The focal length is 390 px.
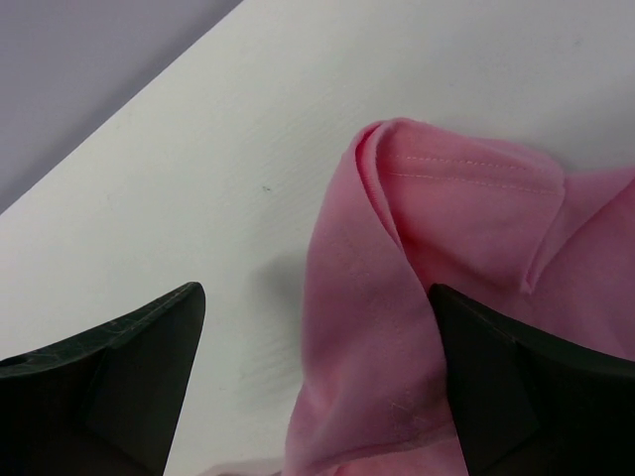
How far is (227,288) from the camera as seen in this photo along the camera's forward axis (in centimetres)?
18.6

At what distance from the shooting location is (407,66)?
159 millimetres

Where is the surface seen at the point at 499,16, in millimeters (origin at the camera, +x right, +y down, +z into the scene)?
(70, -84, 147)

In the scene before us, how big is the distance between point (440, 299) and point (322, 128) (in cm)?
8.9

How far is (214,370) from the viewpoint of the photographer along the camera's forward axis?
18.7 centimetres

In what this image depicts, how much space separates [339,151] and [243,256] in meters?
0.066

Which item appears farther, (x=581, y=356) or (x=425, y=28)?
(x=425, y=28)

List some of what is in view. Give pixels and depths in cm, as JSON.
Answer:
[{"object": "stitched hem", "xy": [465, 169], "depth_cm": 13.6}]

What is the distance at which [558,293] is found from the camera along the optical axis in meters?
0.133

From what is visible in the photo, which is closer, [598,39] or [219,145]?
[598,39]

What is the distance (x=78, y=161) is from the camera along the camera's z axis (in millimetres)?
228

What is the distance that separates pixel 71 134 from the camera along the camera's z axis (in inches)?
9.05

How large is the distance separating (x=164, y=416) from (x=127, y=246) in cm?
12.4

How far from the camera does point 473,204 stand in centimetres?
13.5

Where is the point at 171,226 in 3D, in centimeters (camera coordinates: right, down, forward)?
(-7.4, -0.5, 20.1)

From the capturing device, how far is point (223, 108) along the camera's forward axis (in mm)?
191

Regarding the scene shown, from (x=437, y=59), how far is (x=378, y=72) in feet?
0.078

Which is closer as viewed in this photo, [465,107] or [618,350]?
[618,350]
